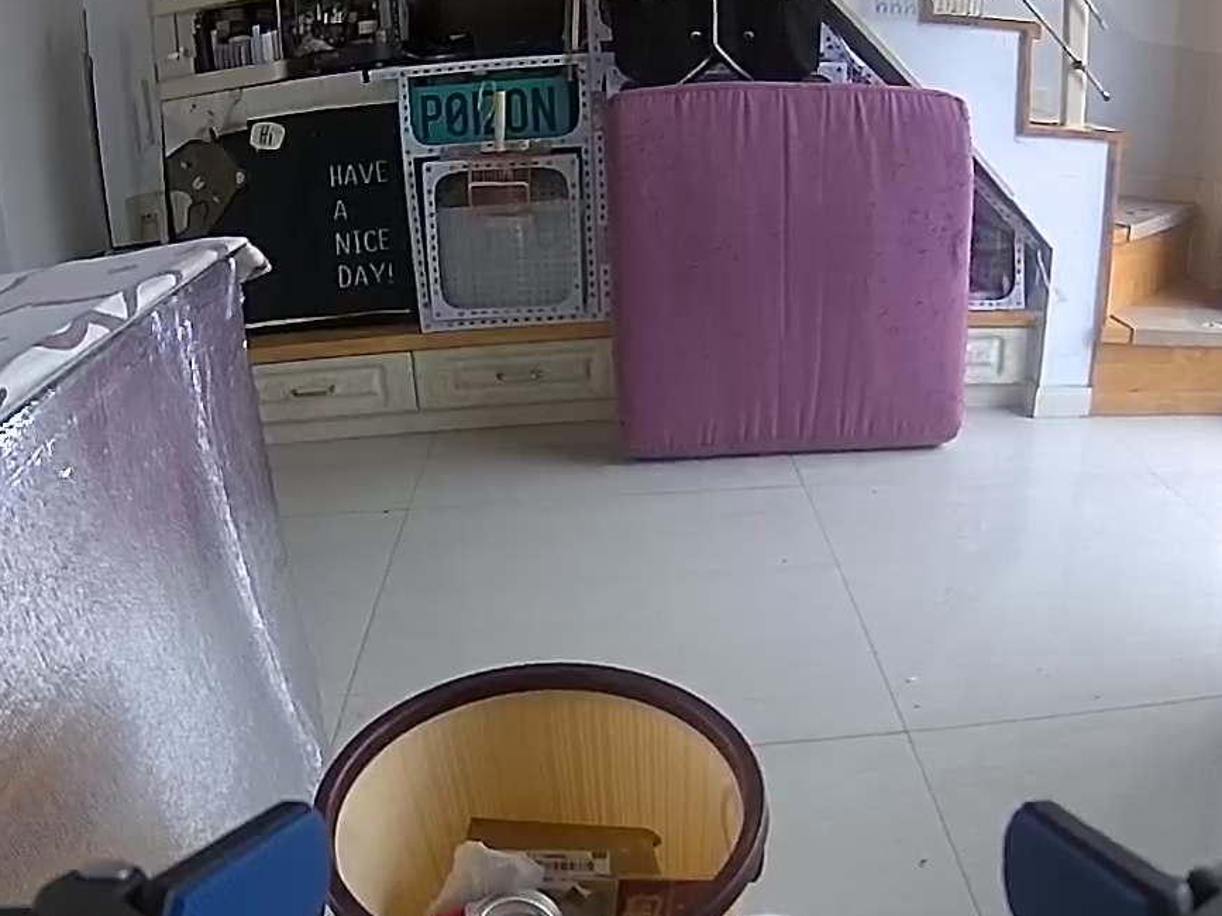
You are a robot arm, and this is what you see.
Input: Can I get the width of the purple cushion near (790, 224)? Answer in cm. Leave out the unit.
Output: 72.0
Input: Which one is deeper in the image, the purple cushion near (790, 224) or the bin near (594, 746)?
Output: purple cushion
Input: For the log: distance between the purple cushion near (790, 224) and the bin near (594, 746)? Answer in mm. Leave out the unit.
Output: 1570
